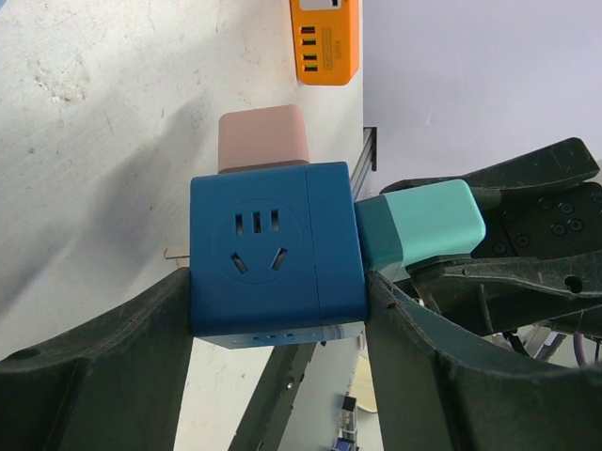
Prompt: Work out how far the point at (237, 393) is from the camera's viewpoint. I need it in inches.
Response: 13.1 inches

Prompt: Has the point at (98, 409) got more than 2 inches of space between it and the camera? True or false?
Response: true

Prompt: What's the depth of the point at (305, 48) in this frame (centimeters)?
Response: 34.7 centimeters

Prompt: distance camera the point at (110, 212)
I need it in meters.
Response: 0.176 meters

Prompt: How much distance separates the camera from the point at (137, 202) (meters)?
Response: 0.192 meters

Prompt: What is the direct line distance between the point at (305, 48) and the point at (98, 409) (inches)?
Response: 13.1 inches

